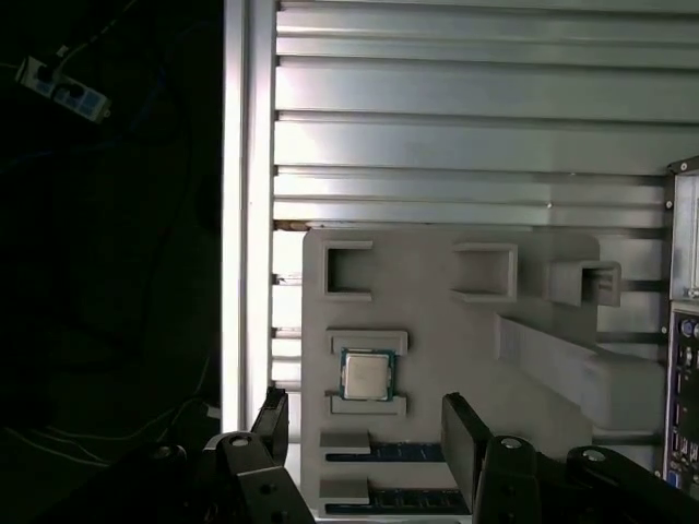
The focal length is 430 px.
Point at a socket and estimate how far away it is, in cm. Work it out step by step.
Position in the image: (93, 104)
Endpoints: (58, 103), (71, 78)
Size in the image = sqrt((71 - 58)^2 + (103 - 78)^2) = 28 px
Physical size ≈ 7.4 cm
Depth = focal length * physical size / size in the image = 430 * 7.4 / 28 = 113.6 cm
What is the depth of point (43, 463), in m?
1.180
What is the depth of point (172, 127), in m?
1.129
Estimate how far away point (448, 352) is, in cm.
31.7
